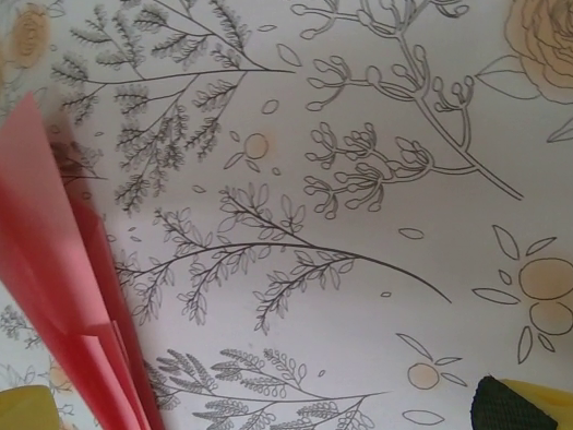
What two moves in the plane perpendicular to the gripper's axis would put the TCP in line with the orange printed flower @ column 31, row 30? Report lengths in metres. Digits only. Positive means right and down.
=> -0.110, -0.077
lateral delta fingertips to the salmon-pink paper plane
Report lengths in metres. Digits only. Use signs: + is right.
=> -0.099
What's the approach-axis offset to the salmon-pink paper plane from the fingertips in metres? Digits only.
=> 0.104
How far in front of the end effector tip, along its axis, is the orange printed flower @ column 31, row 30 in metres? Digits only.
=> 0.155
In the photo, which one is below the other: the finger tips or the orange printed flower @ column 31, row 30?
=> the finger tips
